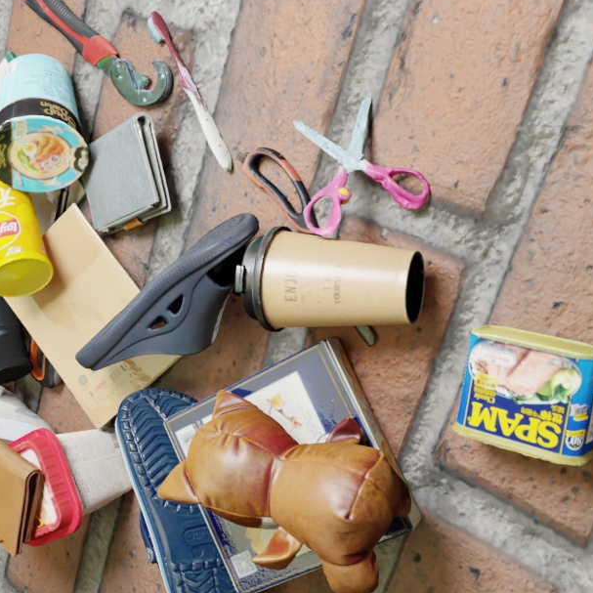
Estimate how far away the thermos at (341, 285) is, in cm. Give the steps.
Opposite edges: (234, 281), (424, 280)
Real span parallel to the image plane ≈ 16.1 cm
Span in the image = √((424 - 234)² + (281 - 280)²) = 190 px
Focal length ≈ 900 px
Distance from the camera = focal length · real span / span in the image = 900 · 16.1 / 190 = 76.3 cm
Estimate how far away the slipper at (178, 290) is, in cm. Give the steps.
Opposite edges: (90, 369), (250, 213)
Real span parallel to the image plane ≈ 21.7 cm
Span in the image = √((250 - 90)² + (369 - 213)²) = 223 px
Distance from the camera = focal length · real span / span in the image = 900 · 21.7 / 223 = 87.6 cm
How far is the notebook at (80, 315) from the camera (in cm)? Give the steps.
Opposite edges: (48, 227), (156, 380)
Real span parallel to the image plane ≈ 20.8 cm
Span in the image = √((156 - 48)² + (380 - 227)²) = 187 px
Distance from the camera = focal length · real span / span in the image = 900 · 20.8 / 187 = 100.1 cm
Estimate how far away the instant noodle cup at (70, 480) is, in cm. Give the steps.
Opposite edges: (36, 429), (57, 539)
Real span parallel to the image plane ≈ 12.5 cm
Span in the image = √((57 - 36)² + (539 - 429)²) = 112 px
Distance from the camera = focal length · real span / span in the image = 900 · 12.5 / 112 = 100.4 cm
